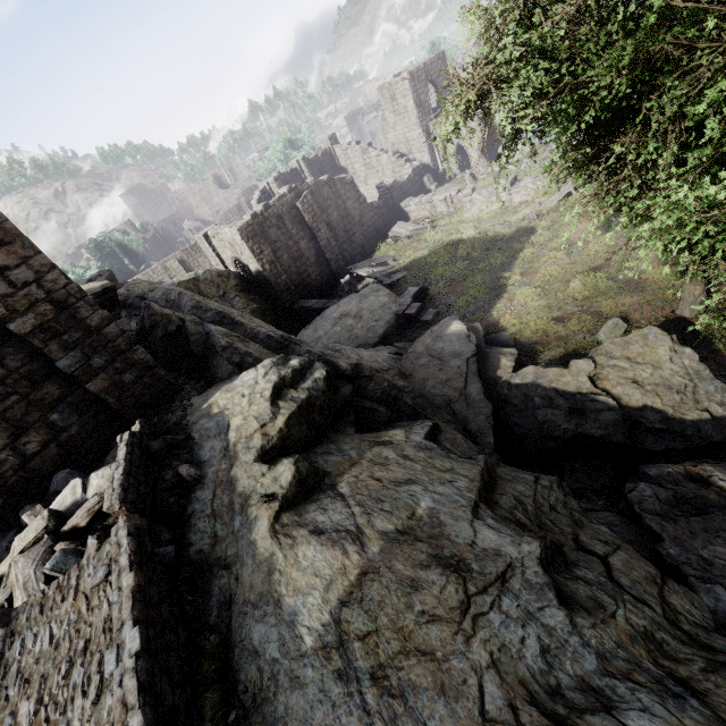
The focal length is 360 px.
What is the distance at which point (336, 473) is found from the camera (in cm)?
598

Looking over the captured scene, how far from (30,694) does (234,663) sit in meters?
1.99

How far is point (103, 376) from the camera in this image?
7691mm

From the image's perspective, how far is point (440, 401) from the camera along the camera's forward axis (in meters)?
10.8

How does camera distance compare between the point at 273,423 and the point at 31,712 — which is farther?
the point at 273,423

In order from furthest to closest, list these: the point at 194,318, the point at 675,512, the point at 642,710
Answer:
the point at 194,318 > the point at 675,512 > the point at 642,710

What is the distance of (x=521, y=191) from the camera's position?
24.3m

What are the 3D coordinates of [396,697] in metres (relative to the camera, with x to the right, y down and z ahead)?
(0.29, 2.87, 3.12)

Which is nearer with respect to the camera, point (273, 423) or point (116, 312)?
point (273, 423)

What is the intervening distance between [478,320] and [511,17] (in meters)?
10.5

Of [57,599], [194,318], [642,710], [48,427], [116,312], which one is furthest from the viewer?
[116,312]

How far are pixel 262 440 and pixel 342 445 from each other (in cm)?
146

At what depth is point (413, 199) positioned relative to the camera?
101 ft

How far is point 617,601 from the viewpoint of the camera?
11.6 feet

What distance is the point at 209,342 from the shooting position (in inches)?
393

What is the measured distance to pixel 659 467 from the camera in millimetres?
5719

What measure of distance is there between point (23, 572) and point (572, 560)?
7.15m

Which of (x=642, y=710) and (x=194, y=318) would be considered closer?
(x=642, y=710)

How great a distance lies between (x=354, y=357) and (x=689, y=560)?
9.80 metres

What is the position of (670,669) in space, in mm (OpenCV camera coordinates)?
(2547, 2538, 3002)

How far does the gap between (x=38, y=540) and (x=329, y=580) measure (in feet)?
16.1

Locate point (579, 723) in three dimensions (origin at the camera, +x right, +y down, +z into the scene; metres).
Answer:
(1.56, 2.59, 2.61)

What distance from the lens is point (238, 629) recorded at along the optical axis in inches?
163
